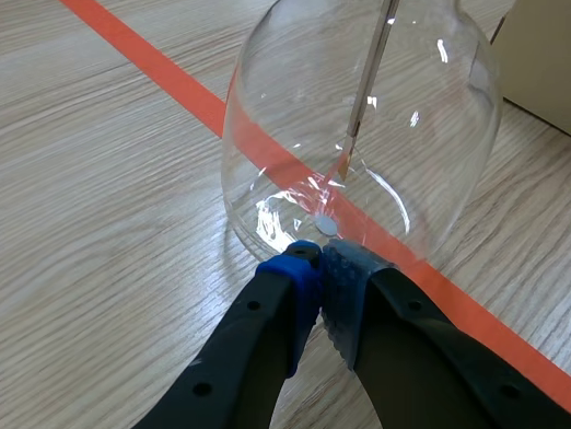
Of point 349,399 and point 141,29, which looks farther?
point 141,29

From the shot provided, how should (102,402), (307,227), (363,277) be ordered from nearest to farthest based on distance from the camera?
(363,277)
(102,402)
(307,227)

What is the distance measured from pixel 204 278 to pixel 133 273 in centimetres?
2.8

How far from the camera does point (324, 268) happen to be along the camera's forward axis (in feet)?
0.40

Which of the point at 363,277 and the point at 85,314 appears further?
the point at 85,314

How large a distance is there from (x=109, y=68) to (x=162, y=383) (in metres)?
0.19

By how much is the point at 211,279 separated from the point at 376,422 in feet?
0.26

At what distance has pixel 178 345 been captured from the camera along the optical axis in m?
0.15

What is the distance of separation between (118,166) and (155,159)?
18mm

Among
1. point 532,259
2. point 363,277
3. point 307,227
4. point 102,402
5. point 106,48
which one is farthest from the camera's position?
point 106,48

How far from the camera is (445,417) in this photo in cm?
7.2

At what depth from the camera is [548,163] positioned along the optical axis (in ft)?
0.76

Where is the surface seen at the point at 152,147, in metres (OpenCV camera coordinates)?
(-0.066, -0.033, 0.215)

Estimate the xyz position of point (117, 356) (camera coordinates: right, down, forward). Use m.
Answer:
(-0.059, 0.049, 0.147)

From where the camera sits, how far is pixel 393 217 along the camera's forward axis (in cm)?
17.8

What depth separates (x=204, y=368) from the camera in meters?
0.07

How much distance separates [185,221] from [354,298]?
10.3 centimetres

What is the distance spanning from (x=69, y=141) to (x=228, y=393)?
0.19 metres

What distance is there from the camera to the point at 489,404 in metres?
0.06

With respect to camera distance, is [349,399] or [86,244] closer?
[349,399]

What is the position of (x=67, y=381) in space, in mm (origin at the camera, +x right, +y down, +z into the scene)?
(-73, 56, 140)

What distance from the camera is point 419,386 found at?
8.1 centimetres

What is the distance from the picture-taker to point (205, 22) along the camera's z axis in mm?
299
